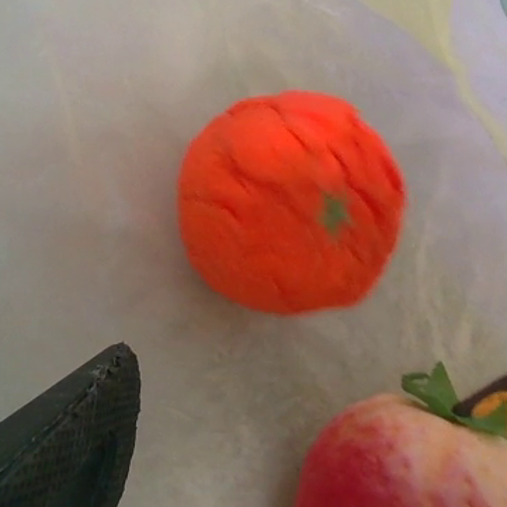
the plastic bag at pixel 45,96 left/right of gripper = left
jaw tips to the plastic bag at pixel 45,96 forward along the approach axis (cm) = 8
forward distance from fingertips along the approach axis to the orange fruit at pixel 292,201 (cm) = 5
